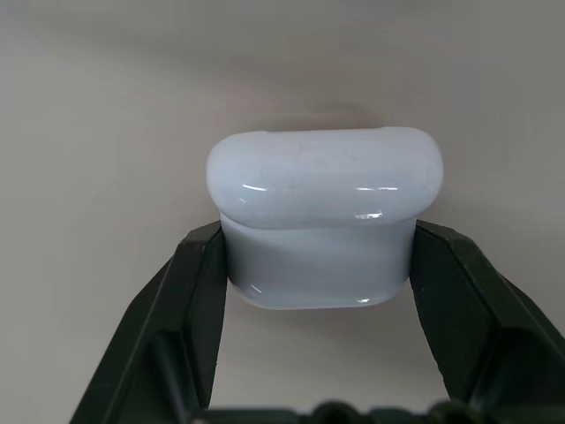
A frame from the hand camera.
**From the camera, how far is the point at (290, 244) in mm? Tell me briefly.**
Around 84 millimetres.

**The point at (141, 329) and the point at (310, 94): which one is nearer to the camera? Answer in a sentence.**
That would be the point at (141, 329).

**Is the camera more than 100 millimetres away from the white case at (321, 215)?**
no

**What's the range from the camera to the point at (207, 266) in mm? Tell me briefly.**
Looks like 74 millimetres.

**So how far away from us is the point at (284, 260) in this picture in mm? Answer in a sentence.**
The point at (284, 260) sits about 86 millimetres away.

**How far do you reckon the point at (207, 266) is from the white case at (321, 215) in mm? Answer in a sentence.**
They're about 27 millimetres apart.

